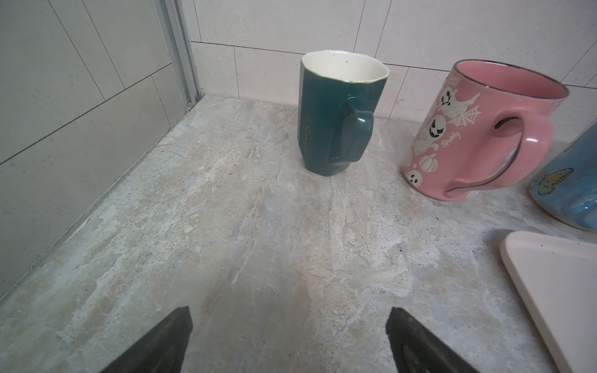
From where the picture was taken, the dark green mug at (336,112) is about 19 centimetres away.
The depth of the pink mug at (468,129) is 19 centimetres.
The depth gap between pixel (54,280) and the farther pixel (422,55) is 17 centimetres.
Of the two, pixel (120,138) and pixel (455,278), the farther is pixel (120,138).
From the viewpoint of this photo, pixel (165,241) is 20 centimetres away.
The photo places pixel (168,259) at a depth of 19 centimetres.
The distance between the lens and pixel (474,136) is 19 centimetres.
